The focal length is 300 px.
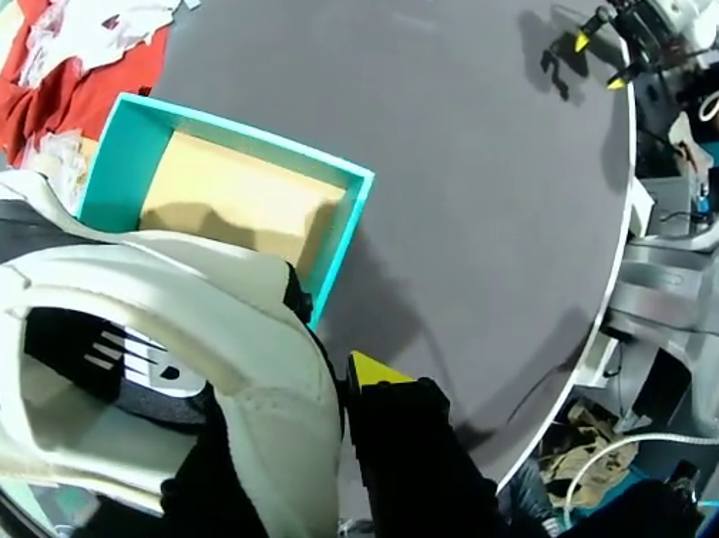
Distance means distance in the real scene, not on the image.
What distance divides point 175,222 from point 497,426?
0.694 meters

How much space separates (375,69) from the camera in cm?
37.6

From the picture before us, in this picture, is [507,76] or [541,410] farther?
[541,410]

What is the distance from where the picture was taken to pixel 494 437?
1.735 feet

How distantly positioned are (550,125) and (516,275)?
291mm

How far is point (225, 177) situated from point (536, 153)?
0.509 meters

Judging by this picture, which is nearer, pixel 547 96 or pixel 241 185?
pixel 241 185

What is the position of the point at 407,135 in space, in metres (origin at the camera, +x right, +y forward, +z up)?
(0.072, 0.401, 0.190)

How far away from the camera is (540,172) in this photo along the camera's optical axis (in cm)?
44.6

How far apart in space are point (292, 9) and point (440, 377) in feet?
2.148

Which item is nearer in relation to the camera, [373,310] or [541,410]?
[373,310]

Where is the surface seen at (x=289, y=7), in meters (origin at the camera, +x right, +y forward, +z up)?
(-0.104, 0.335, 0.413)

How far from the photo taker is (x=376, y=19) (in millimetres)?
360

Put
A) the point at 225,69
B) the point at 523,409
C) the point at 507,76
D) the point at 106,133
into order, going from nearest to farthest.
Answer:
the point at 106,133 → the point at 225,69 → the point at 507,76 → the point at 523,409

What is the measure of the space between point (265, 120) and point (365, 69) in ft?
0.548

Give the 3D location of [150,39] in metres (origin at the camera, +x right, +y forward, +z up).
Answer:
(-0.350, 0.301, 0.382)

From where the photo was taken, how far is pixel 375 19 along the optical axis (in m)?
0.360

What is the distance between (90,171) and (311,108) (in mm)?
302

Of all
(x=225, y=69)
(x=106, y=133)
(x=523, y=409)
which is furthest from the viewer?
(x=523, y=409)

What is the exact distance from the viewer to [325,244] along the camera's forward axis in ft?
1.217

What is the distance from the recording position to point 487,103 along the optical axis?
41.1 centimetres

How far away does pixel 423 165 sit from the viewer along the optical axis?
16.22 inches

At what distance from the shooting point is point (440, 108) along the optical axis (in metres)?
0.402
